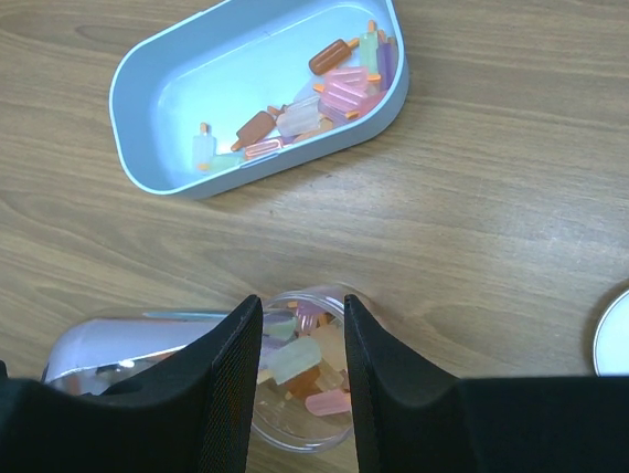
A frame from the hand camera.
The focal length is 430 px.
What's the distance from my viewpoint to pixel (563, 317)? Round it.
0.24m

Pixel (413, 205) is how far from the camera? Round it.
0.26m

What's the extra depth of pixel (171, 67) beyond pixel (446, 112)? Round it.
0.05m

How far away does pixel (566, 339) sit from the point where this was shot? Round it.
0.24m

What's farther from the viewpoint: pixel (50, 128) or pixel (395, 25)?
pixel (50, 128)

